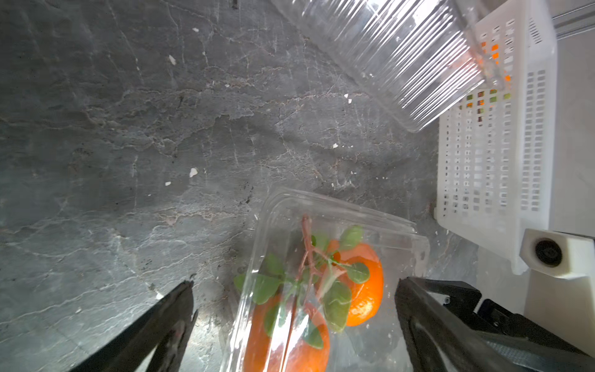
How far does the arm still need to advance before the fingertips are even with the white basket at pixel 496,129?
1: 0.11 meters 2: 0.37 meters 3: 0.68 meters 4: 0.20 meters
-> 4
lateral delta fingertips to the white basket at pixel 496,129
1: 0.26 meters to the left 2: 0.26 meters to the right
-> 2
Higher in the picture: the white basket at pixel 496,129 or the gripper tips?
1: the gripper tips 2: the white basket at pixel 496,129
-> 2
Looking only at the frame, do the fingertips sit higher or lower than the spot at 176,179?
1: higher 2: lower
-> 2
